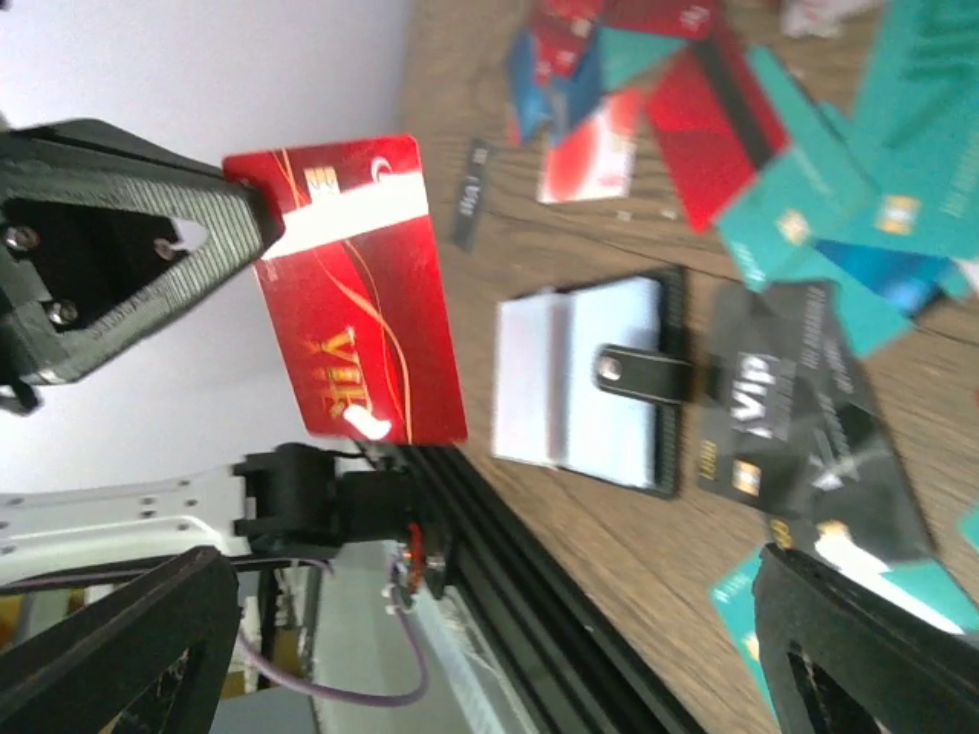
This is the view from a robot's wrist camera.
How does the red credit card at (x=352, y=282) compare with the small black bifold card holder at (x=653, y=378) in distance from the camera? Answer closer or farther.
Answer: closer
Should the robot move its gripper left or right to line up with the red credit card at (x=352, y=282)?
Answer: left
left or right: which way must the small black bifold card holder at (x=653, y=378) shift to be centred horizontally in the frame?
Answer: left
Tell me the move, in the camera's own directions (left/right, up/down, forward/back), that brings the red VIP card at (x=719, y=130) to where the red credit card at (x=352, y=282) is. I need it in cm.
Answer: 13.3 left / 7.8 down / 9.8 back
